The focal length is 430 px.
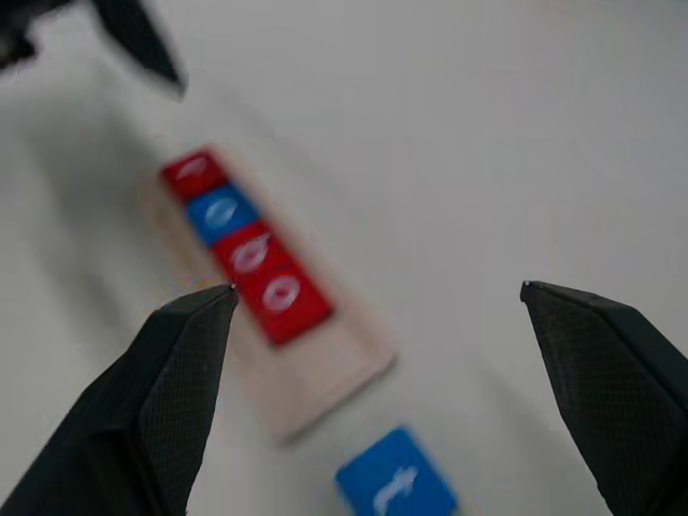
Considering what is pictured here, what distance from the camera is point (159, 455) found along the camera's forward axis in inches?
2.42

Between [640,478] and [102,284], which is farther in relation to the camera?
[102,284]

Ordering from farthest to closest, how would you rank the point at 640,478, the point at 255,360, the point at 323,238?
the point at 323,238, the point at 255,360, the point at 640,478

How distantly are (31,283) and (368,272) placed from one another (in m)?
0.167

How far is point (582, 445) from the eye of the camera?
7.9 cm

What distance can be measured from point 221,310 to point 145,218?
0.526ft

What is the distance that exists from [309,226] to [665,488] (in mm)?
188

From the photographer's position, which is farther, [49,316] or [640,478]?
[49,316]

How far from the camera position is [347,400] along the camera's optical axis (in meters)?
0.173

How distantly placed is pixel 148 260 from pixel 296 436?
118 mm

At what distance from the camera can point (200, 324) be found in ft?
0.258

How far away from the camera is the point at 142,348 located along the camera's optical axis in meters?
0.068

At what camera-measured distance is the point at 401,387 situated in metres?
0.177

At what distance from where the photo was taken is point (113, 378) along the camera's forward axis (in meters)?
0.063

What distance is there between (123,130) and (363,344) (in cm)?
21.7

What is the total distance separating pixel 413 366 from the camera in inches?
7.21

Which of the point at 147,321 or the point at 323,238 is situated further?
the point at 323,238

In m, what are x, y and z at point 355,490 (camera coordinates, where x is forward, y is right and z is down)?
(0.146, 0.005, 0.080)

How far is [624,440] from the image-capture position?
6.7cm

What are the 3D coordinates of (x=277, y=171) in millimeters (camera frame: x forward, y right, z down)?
(255, -38, -52)

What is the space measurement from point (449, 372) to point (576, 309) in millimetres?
106

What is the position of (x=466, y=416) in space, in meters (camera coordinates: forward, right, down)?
(0.167, 0.049, 0.062)

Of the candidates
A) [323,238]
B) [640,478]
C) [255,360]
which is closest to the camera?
[640,478]
